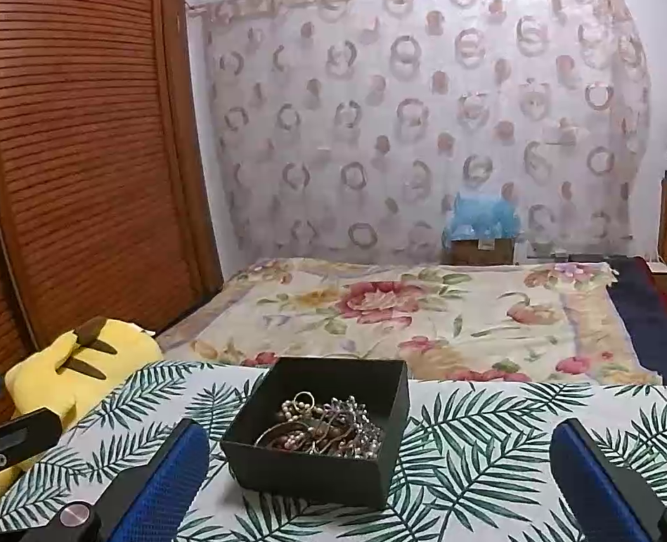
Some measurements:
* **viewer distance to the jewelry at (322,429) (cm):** 35.9
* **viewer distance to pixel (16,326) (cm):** 83.1
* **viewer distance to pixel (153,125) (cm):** 129.3
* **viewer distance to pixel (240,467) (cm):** 31.8
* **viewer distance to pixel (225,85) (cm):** 223.7
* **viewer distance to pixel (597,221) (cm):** 188.4
